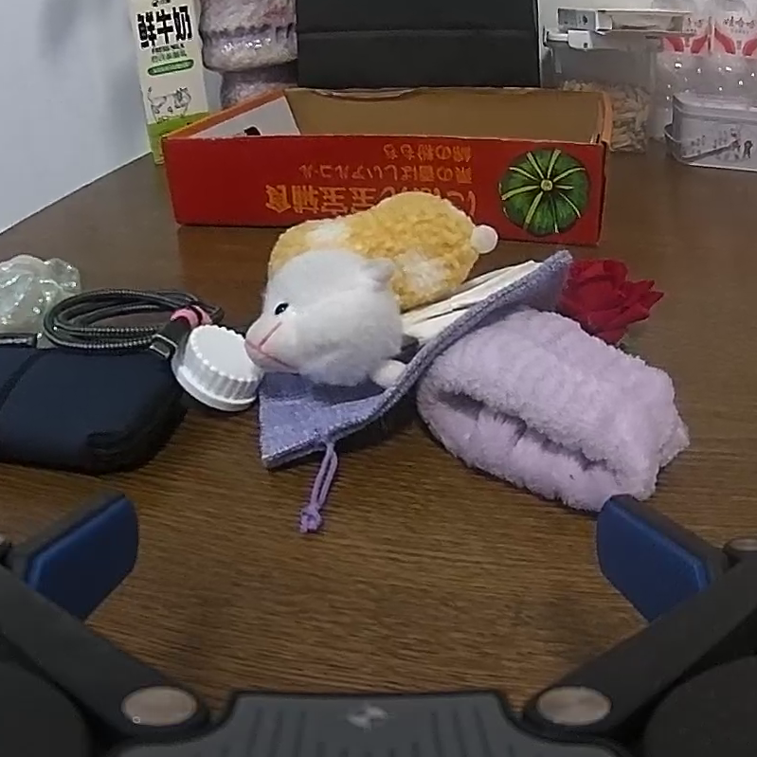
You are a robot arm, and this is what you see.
- Mirror the photo across its vertical centre line. From the red fabric rose at 610,296, which way is the plush toy now, left or right?
- Right
- Which word wrongly describes where the red fabric rose at 610,296 is relative to the pouch, left or right?
- Left
- Two claims: the pouch is to the left of the plush toy, or the pouch is to the right of the plush toy, from the camera's view. Which direction appears in the true claim: left or right?
- Left
